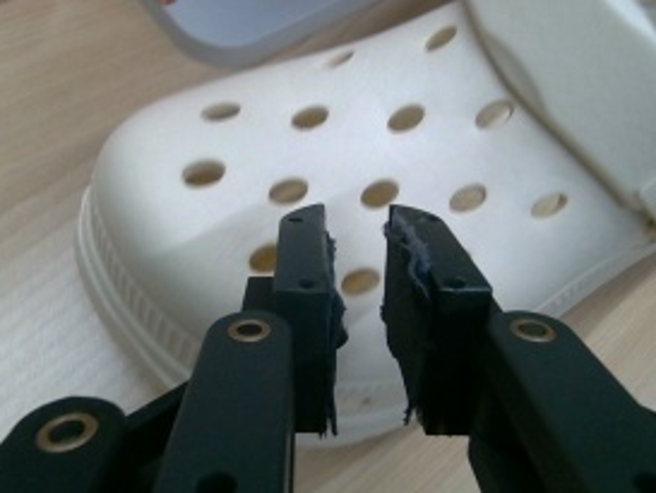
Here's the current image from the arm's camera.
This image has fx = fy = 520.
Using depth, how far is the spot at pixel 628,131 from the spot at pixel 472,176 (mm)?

49 millimetres

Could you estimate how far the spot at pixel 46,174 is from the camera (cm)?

17 centimetres

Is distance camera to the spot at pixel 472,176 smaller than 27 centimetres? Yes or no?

yes

